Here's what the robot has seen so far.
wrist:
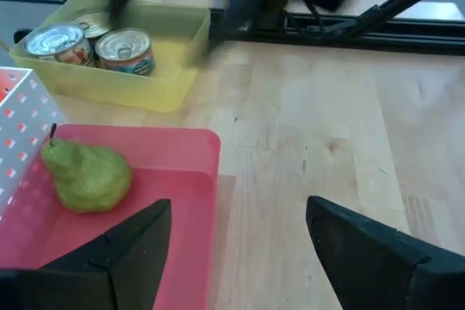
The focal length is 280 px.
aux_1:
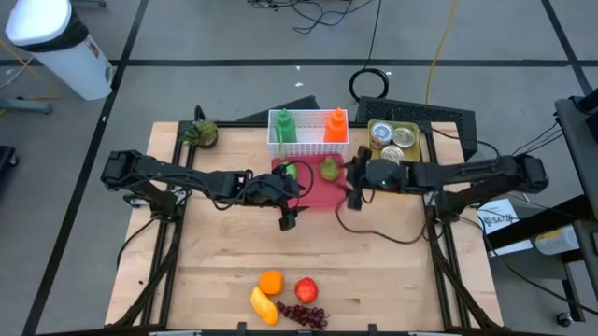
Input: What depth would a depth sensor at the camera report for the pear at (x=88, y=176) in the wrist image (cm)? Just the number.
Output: 26.8
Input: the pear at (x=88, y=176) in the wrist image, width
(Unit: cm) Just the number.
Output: 8.7
